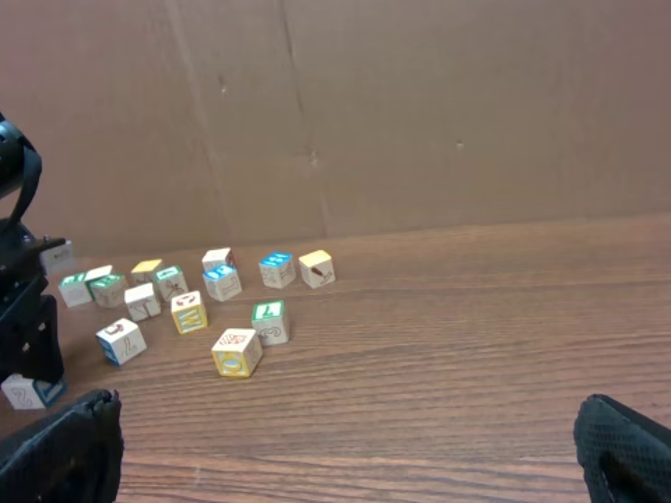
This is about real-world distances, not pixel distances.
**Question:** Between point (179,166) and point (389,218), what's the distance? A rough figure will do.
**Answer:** 12 inches.

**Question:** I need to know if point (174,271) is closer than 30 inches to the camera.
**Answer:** Yep.

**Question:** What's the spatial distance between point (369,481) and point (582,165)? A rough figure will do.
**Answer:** 18 inches.

